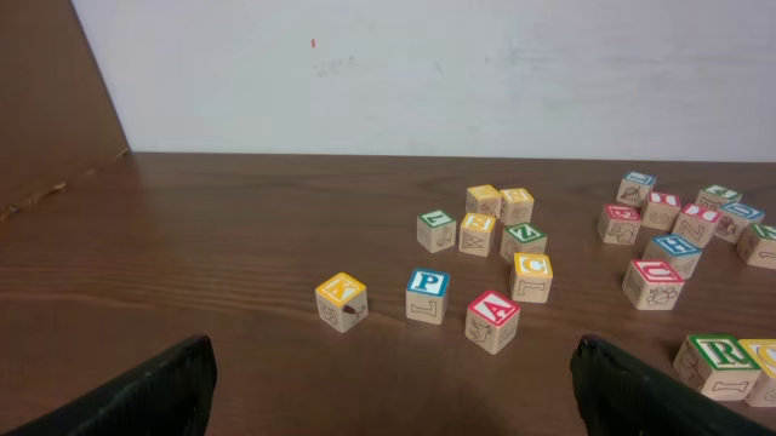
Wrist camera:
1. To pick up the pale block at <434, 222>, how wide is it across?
38 millimetres
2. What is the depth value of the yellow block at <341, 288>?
314 millimetres
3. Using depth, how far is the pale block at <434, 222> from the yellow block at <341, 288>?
127 millimetres
